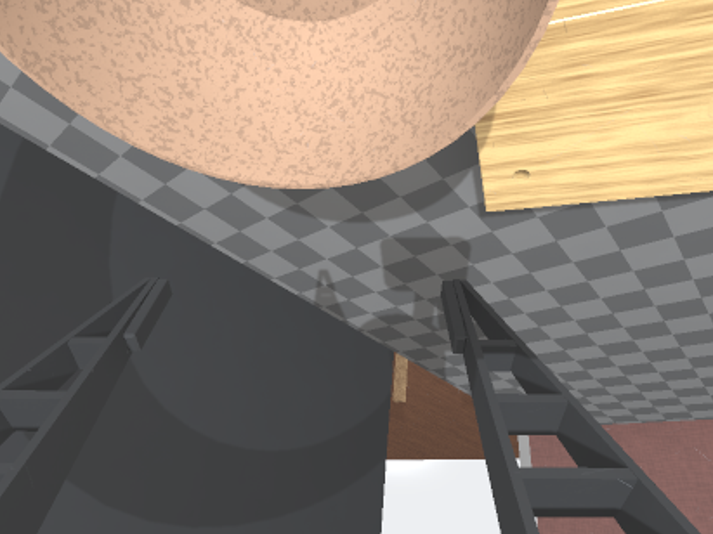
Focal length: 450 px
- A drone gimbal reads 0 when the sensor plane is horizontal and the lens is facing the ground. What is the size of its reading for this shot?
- 60°
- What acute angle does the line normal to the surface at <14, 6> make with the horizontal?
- 4°
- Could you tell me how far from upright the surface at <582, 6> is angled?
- 1°
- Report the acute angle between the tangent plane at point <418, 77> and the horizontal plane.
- 73°
